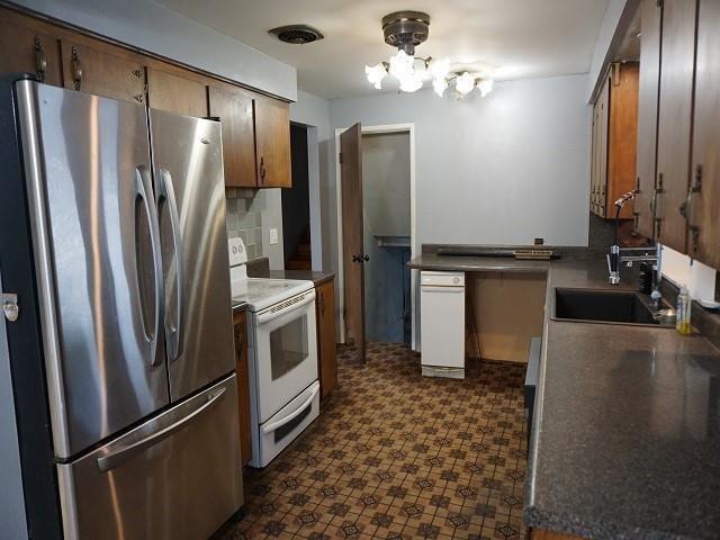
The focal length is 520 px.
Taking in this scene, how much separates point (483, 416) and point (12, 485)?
2.52 m

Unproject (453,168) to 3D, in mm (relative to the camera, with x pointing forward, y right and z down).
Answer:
(4320, 783, -849)

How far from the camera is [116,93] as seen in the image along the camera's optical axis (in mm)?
2102

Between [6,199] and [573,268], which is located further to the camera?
[573,268]

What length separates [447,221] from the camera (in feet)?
14.5

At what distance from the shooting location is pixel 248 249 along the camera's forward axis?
3.64 metres

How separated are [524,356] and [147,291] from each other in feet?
11.2

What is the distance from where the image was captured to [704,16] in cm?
103

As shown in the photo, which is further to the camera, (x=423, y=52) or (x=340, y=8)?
(x=423, y=52)

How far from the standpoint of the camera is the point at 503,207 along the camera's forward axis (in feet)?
13.9

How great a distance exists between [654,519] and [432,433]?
7.64 feet

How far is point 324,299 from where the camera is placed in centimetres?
337

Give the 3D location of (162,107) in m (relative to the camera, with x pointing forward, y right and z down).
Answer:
(2.36, -0.90, -0.74)

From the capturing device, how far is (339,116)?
4.66m

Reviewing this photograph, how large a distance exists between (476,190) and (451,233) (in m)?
0.41

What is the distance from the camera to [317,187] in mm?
4617

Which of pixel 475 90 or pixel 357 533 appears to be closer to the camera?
pixel 357 533

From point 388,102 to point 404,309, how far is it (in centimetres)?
218

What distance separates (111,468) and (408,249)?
4116mm

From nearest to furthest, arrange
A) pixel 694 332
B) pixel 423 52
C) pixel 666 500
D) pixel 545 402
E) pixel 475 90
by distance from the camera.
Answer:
pixel 666 500, pixel 545 402, pixel 694 332, pixel 423 52, pixel 475 90

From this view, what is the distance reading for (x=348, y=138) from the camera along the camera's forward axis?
4.27 meters

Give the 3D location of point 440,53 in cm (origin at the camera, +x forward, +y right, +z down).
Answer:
(320, 50, -134)

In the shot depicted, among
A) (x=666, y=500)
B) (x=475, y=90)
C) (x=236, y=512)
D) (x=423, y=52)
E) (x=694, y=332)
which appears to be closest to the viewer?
(x=666, y=500)
